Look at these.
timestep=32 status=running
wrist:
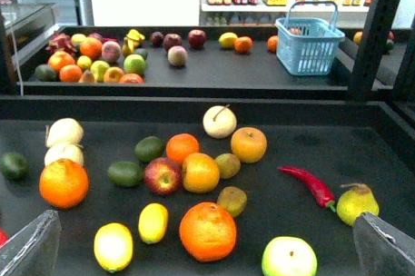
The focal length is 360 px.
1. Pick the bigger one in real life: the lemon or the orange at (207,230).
The orange
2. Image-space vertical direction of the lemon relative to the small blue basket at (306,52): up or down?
Down
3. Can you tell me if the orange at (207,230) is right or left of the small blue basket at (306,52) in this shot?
Left
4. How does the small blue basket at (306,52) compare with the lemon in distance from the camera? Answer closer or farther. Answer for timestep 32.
Farther
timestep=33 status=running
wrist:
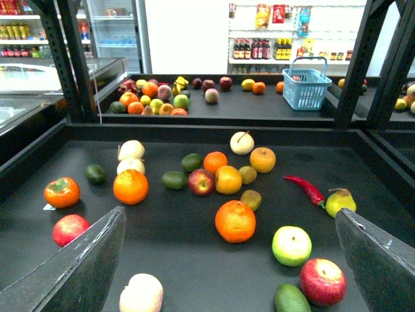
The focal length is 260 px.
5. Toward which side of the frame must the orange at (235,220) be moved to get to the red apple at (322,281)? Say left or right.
Right
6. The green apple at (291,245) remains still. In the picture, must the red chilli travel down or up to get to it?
Down
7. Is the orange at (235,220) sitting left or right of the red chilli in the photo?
Left
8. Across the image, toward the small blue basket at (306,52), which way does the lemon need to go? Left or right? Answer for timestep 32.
Right
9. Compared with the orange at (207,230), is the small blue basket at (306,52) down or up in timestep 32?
Up
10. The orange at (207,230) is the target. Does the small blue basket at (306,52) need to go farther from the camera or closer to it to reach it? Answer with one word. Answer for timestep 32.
Closer
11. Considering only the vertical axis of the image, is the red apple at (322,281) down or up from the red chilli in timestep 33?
Down
